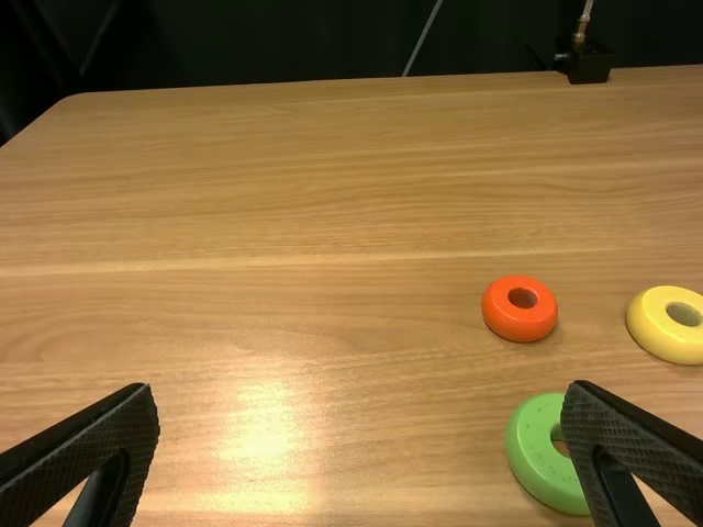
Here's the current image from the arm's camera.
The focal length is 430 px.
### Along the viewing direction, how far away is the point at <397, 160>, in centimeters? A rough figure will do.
Approx. 41 centimeters.

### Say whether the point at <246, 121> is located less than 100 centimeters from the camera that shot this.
Yes.

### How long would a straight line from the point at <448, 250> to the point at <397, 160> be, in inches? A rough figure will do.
Approx. 5 inches.

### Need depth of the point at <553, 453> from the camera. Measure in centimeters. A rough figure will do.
Approx. 19 centimeters.

